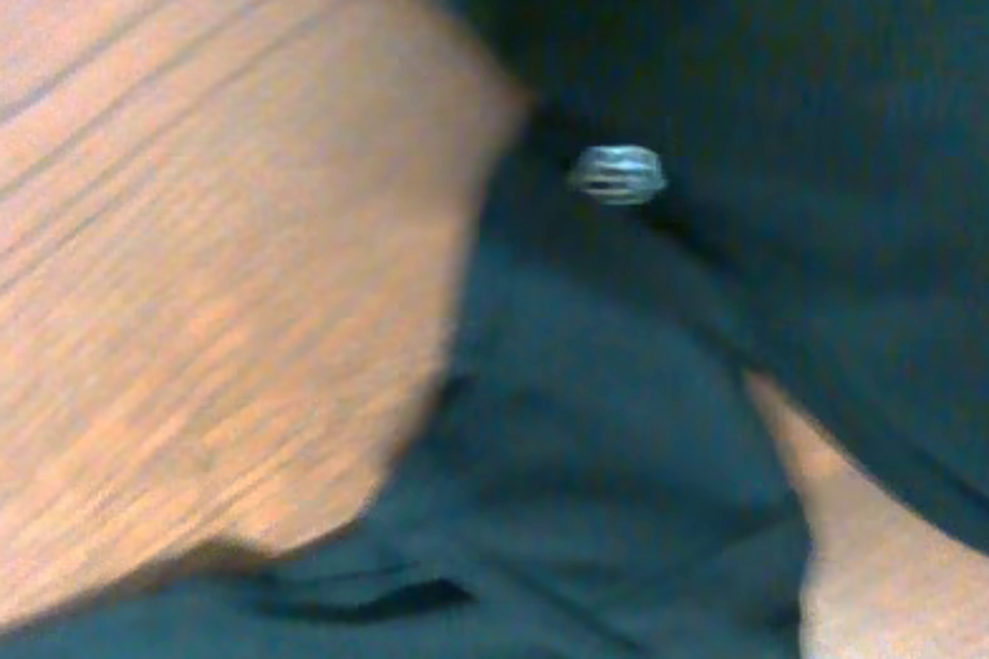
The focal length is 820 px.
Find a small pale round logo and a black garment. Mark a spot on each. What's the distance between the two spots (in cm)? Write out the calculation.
Small pale round logo: pixel (616, 172), depth ≈ 21.3 cm
Black garment: pixel (959, 233), depth ≈ 18.9 cm
Gap across the image ≈ 7.9 cm
Depth gap = 21.3 − 18.9 = 2.4 cm
Total distance = √(gap across the image² + depth gap²) = √(7.9² + 2.4²) = 8.3 cm
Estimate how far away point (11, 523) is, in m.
0.283
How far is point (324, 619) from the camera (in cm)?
25.2
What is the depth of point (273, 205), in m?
0.253
